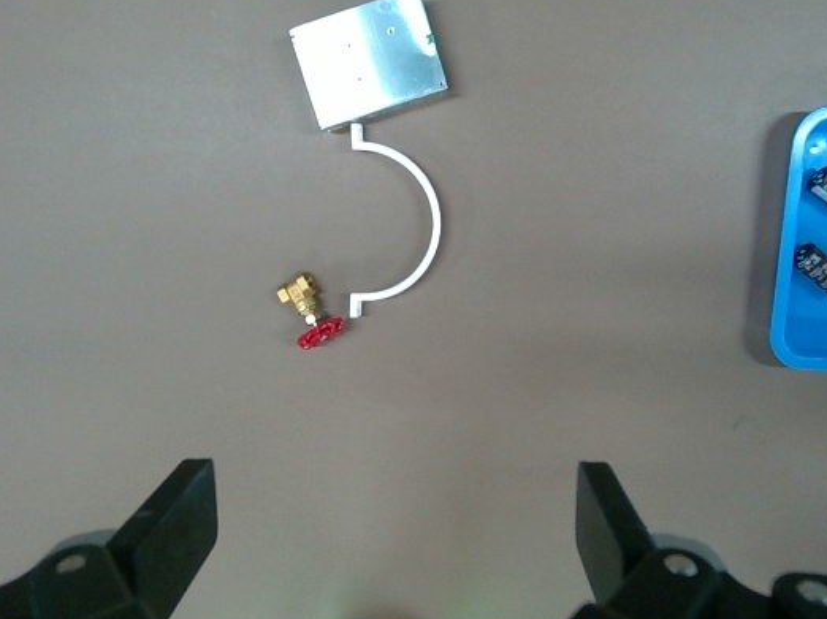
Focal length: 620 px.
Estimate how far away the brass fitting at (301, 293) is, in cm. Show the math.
Real size: about 4.8 cm
Edges: (288, 282), (322, 310)
Size in the image = sqrt((322 - 288)^2 + (310 - 282)^2) = 44 px
Distance from the camera = focal length * real size / size in the image = 620 * 4.8 / 44 = 67.6 cm
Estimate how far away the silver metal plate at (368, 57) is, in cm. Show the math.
Real size: about 12.9 cm
Edges: (306, 81), (434, 38)
Size in the image = sqrt((434 - 306)^2 + (81 - 38)^2) = 135 px
Distance from the camera = focal length * real size / size in the image = 620 * 12.9 / 135 = 59.2 cm
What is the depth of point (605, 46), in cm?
61.3
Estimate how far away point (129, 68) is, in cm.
63.1
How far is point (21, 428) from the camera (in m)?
0.692
